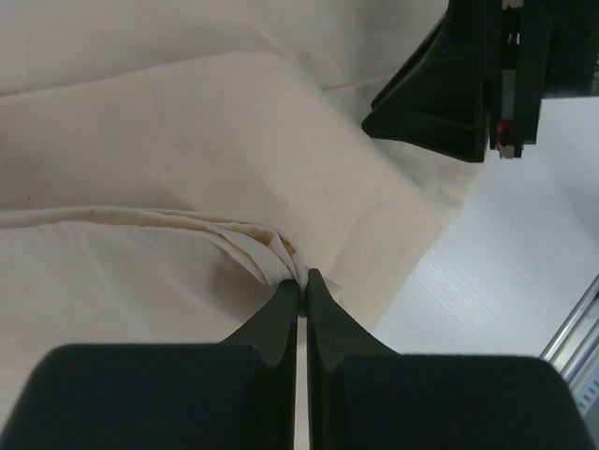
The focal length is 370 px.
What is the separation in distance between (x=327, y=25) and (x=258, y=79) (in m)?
0.062

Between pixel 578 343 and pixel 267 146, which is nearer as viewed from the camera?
pixel 267 146

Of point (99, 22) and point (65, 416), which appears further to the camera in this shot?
point (99, 22)

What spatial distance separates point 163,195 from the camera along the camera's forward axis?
20.6 cm

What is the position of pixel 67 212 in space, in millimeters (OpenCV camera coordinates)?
(-125, -8, 190)

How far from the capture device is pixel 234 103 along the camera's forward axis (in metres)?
0.212

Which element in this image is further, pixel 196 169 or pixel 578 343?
pixel 578 343

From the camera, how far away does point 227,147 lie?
213mm

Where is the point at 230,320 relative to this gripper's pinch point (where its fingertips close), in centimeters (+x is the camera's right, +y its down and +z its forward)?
(-4.3, 3.4, 6.5)

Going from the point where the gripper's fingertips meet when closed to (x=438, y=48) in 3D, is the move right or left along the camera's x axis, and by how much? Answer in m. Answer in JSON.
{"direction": "right", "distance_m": 0.061}

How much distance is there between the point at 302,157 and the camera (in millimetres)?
227

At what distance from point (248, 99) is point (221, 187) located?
5.4 cm

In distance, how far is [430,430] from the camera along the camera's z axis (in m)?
0.029

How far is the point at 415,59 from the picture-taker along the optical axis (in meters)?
0.209

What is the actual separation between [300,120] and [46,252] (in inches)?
6.24

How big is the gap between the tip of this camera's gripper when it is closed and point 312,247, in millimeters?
87

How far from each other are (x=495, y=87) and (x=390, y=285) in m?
0.148

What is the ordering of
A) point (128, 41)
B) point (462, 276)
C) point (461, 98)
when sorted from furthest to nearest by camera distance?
point (462, 276), point (128, 41), point (461, 98)

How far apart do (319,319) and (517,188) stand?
308mm

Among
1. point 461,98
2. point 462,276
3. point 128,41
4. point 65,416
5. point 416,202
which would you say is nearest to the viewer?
point 65,416

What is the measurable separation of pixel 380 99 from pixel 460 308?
0.698 feet

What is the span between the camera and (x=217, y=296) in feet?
0.683

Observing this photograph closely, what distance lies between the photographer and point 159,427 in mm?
29

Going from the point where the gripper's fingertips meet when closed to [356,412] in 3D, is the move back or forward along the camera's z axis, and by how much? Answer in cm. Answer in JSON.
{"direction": "back", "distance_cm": 11.8}

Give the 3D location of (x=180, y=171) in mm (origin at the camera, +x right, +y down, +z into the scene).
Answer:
(-72, -32, 208)

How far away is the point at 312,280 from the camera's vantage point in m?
0.130

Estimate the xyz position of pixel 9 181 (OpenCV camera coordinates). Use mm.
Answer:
(-152, -24, 185)
